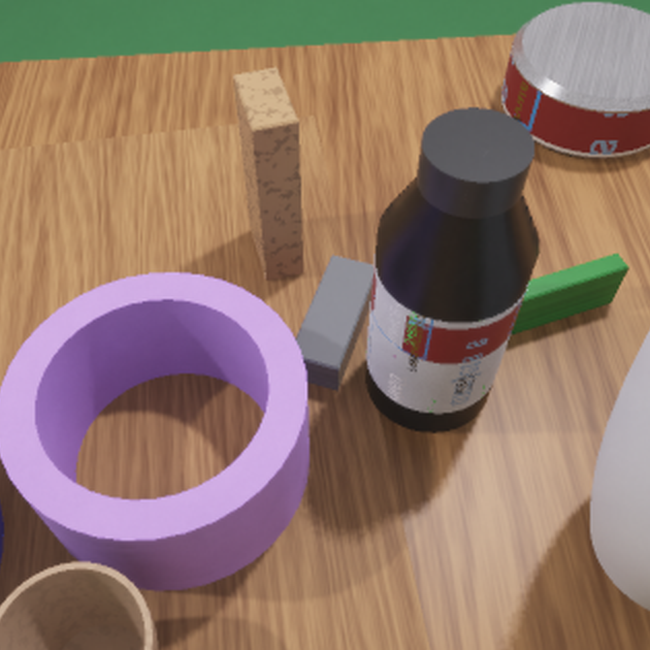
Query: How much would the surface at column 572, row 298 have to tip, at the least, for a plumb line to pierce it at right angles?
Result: 90°
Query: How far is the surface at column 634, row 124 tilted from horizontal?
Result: 90°
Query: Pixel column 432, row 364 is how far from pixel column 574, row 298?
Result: 9cm
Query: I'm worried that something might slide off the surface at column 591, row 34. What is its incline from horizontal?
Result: 0°
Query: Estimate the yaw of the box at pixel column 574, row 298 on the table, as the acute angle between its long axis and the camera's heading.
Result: 69°
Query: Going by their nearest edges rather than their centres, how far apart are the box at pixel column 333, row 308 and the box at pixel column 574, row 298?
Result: 4cm
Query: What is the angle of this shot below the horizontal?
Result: 53°
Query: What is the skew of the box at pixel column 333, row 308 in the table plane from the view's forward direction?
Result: 18°
